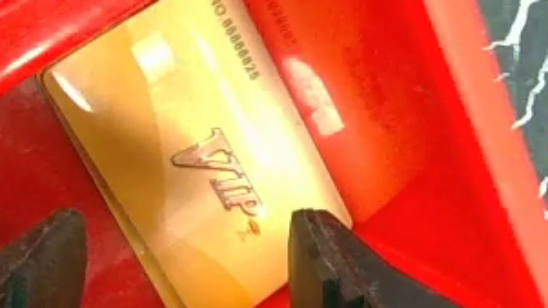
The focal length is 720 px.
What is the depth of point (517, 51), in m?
0.234
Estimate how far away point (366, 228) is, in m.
0.206
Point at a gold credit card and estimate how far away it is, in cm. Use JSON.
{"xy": [177, 108], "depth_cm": 18.1}
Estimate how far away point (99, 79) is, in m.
0.172
